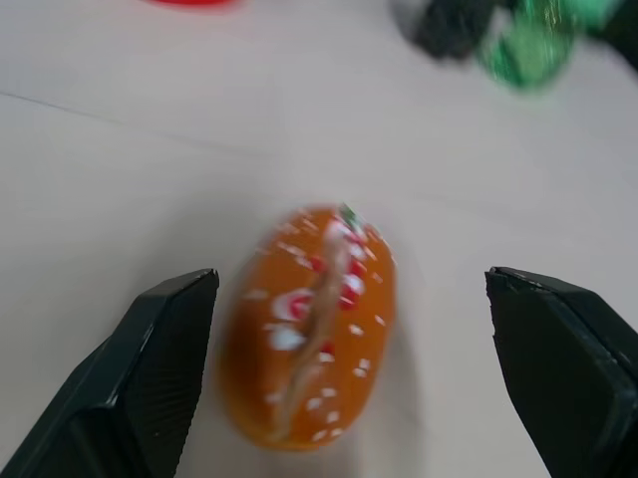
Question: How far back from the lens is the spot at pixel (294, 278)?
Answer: 11.4 centimetres.

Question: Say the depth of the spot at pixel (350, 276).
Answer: 12.1 centimetres.

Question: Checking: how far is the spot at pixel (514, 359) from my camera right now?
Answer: 8.3 centimetres.

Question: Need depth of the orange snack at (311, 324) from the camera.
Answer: 10.9 centimetres.

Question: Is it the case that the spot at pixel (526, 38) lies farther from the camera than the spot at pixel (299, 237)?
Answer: Yes.

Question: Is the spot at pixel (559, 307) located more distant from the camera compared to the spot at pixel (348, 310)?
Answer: No.

